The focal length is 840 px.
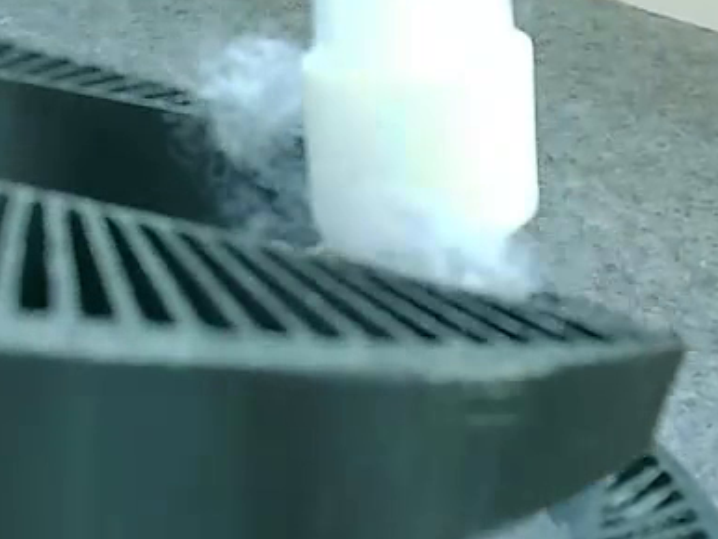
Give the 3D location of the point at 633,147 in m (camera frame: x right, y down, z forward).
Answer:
(0.113, -0.050, 0.344)

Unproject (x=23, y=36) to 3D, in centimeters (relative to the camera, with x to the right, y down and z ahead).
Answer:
(-15.8, -11.0, 39.6)

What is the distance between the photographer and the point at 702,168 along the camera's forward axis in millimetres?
335

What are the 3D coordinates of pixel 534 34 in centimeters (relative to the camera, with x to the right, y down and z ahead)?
(8.7, -11.7, 41.3)

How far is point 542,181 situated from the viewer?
32.5 centimetres

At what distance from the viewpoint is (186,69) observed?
0.380 m

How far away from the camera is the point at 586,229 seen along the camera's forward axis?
30.5 centimetres

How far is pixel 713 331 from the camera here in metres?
0.269

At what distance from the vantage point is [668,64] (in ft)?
1.294

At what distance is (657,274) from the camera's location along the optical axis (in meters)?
0.289

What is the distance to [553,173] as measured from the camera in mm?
329

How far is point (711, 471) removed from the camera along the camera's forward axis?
0.231m
